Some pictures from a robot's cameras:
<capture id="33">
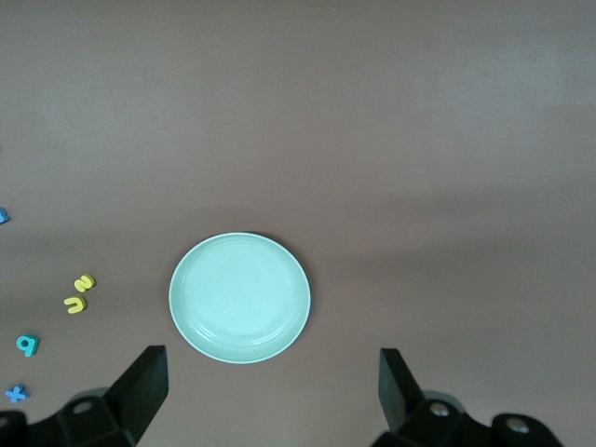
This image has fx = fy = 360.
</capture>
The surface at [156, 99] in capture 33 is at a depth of 47.0cm.
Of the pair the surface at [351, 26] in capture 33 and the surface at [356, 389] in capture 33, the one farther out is the surface at [356, 389] in capture 33.
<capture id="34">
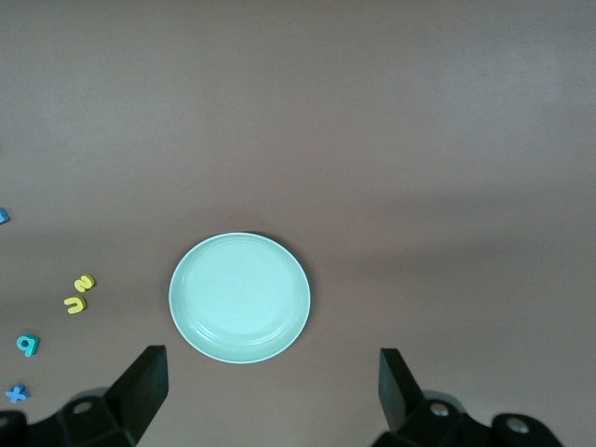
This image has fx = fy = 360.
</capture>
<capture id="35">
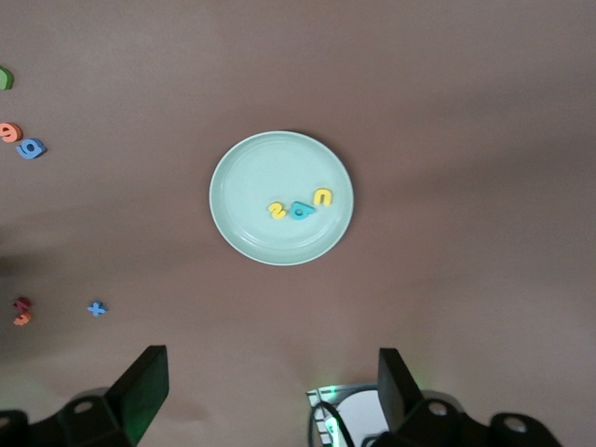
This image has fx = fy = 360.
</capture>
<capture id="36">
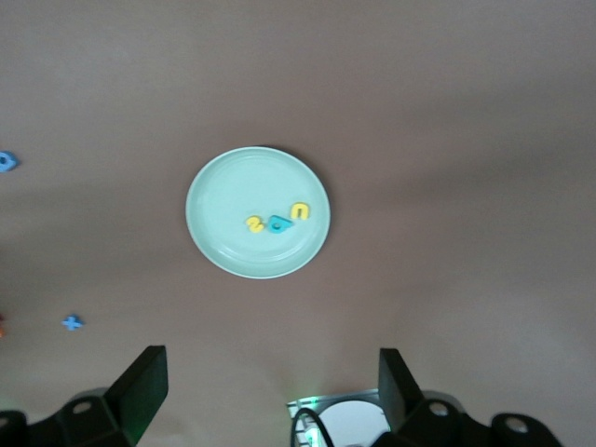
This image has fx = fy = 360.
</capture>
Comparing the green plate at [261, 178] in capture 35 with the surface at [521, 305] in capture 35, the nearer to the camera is the green plate at [261, 178] in capture 35.
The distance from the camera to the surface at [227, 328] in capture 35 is 63.5cm.
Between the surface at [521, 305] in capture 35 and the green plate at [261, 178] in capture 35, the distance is 47.0cm.
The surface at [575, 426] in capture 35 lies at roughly 70.3cm from the camera.
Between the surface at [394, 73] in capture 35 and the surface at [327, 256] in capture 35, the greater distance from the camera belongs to the surface at [327, 256] in capture 35.
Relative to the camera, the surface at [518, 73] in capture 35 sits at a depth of 44.0cm.
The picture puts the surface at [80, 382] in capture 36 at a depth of 67.6cm.
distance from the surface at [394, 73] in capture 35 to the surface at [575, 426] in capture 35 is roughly 76.6cm
